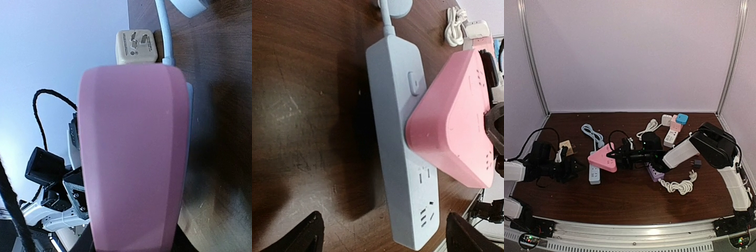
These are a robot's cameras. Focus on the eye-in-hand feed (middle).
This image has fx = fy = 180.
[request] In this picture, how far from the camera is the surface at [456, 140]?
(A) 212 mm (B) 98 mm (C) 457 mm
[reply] B
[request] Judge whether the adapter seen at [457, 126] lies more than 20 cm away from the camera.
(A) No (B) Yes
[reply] A
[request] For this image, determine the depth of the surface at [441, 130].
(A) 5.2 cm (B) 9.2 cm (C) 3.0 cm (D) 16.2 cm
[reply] B
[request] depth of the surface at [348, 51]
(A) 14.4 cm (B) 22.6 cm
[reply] A
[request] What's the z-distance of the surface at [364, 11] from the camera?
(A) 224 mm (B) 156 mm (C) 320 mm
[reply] B
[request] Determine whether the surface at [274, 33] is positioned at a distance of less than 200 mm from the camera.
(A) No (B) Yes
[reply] B
